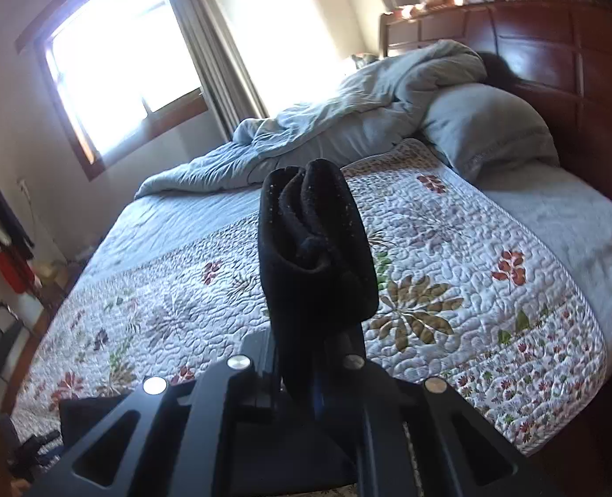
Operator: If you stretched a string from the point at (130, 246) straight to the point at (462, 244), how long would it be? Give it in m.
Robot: approximately 1.257 metres
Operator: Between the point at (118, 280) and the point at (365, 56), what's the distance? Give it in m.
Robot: approximately 2.014 metres
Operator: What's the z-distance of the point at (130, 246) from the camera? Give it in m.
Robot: approximately 1.057 metres
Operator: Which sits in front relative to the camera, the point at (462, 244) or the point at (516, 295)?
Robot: the point at (516, 295)
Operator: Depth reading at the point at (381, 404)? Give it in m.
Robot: approximately 0.062 metres
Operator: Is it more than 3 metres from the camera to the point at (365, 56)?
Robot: no
